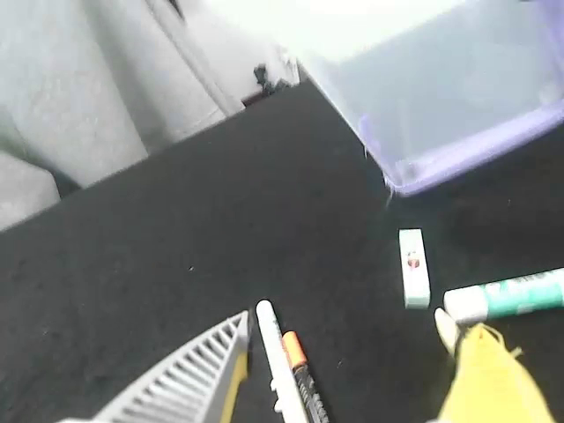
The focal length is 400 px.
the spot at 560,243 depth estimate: 0.29 metres
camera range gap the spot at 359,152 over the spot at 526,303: 0.13 metres
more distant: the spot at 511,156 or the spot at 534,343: The spot at 511,156
